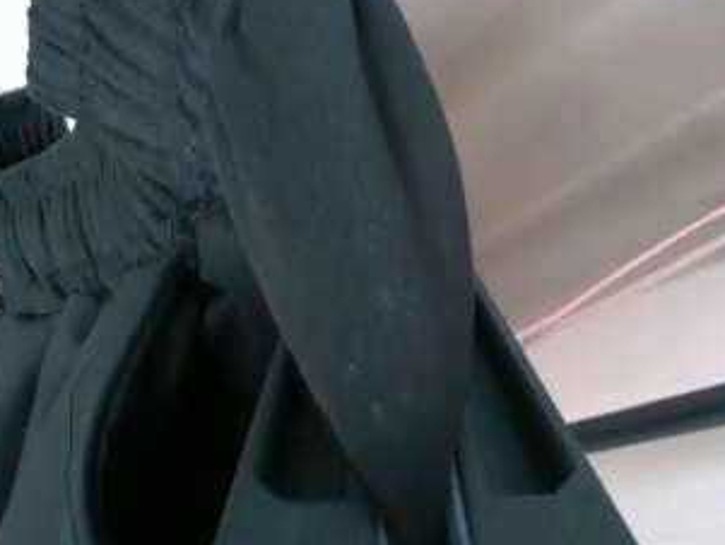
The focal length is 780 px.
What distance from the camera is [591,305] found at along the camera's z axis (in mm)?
689

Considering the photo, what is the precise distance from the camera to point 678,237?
2.048 ft

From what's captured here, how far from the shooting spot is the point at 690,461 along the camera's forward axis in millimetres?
699

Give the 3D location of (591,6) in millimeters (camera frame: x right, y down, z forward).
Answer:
(173, -202, 603)

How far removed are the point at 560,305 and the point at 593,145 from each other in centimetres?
14.6

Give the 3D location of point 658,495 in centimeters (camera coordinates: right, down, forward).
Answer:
(27.6, 20.9, 73.2)

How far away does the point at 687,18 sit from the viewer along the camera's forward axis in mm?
563

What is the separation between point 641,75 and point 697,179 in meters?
0.090

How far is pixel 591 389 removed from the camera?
2.449ft

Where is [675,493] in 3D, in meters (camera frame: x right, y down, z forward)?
(0.284, 0.201, 0.713)

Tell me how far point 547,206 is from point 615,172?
0.083 m

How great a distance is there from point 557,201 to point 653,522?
0.316 meters

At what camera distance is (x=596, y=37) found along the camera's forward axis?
23.93 inches

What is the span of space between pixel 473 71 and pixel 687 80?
0.653ft

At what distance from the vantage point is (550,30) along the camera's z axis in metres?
0.642

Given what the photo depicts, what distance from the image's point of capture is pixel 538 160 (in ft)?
2.376

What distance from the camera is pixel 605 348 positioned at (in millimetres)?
702

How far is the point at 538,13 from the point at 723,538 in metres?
0.481
